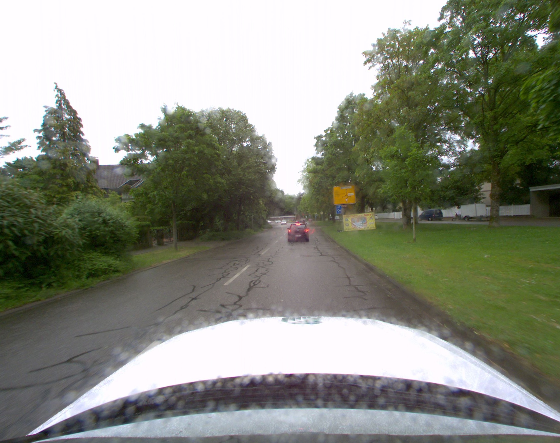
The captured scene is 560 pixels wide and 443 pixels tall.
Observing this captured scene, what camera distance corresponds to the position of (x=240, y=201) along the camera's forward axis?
34.0 m

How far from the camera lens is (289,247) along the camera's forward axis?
15.8m

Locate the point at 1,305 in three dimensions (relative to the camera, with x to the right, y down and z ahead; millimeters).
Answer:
(-5816, 1741, 5668)

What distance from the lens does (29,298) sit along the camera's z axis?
6.25 metres

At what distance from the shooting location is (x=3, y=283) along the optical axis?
20.1ft

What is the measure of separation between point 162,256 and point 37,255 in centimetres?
666

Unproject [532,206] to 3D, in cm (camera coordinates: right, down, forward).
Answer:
(2829, -162, 2561)

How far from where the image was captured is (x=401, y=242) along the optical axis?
1240cm

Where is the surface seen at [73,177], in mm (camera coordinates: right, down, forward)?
(-14996, -3169, 19360)

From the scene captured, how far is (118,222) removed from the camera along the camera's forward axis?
932 cm

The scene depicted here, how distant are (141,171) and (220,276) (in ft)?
36.8

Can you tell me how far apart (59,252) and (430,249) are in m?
12.2

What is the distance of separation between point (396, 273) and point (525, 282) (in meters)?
2.45

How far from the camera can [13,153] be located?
1501 cm

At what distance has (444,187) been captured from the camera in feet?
133

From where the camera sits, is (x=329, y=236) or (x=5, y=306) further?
(x=329, y=236)

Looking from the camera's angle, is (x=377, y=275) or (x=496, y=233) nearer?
(x=377, y=275)

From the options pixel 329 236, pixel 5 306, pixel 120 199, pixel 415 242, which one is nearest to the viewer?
pixel 5 306

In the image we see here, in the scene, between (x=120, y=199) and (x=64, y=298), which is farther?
(x=120, y=199)

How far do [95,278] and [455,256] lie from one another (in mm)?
11419

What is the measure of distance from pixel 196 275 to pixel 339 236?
15203 millimetres

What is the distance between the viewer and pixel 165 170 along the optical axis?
14.2m

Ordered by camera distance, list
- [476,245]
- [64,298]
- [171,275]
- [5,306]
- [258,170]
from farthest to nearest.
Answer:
[258,170], [476,245], [171,275], [64,298], [5,306]
